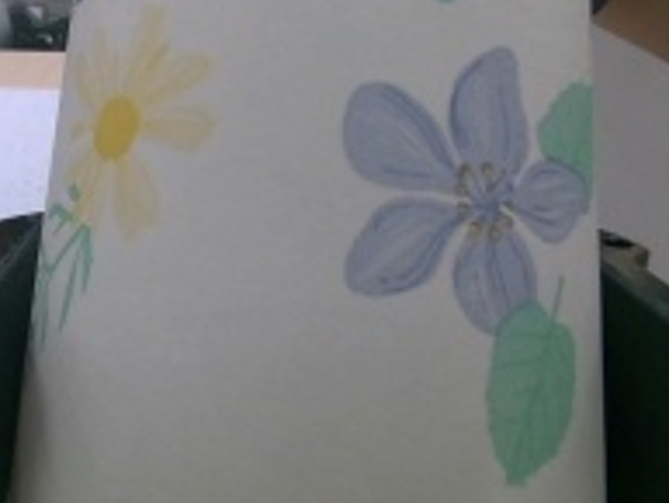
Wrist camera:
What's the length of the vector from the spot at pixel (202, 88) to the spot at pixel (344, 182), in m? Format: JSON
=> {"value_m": 0.014}
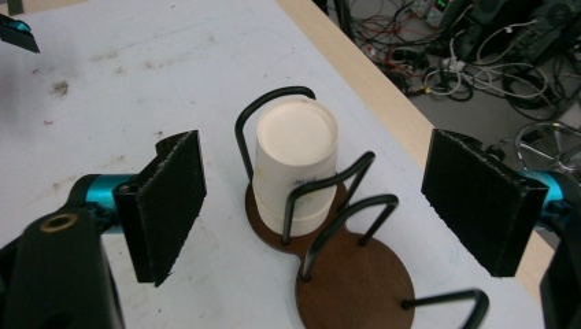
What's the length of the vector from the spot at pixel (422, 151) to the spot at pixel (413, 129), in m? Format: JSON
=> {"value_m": 0.035}
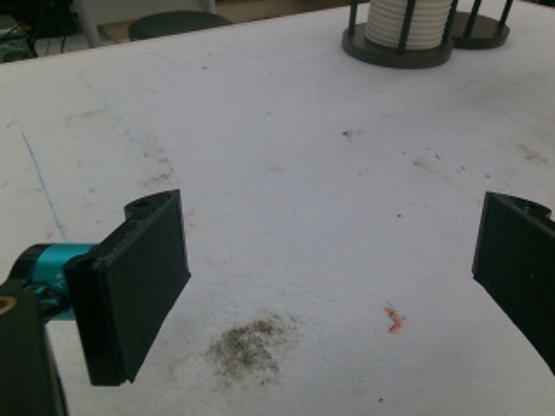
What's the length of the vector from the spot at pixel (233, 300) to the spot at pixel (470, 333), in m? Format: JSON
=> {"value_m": 0.088}
